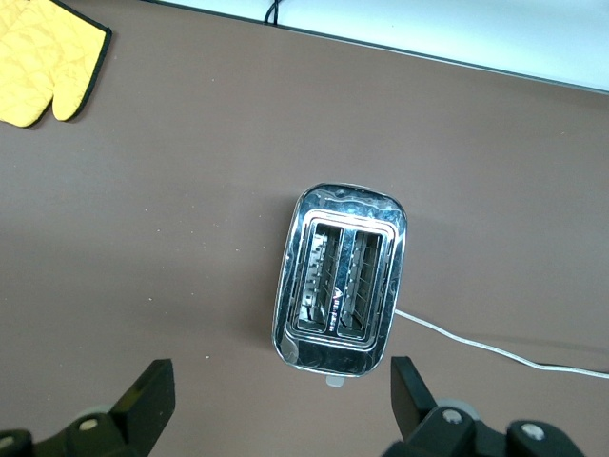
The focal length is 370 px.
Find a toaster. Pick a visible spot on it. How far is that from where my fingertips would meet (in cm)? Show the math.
Where the fingertips would meet: pixel (282, 364), depth: about 16.4 cm
Toaster: pixel (340, 276), depth: about 47.5 cm
Ahead = object depth - fingertip depth = 47.5 - 16.4 = 31.1 cm
Right of the fingertips: about 5.4 cm
Down from the fingertips: about 0.0 cm
Total distance = sqrt(ahead^2 + right^2 + down^2) = sqrt(31.1^2 + 5.4^2 + 0.0^2) = 31.6 cm
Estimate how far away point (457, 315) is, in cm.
66.2
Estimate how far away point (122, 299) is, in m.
0.642
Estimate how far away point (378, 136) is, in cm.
66.3
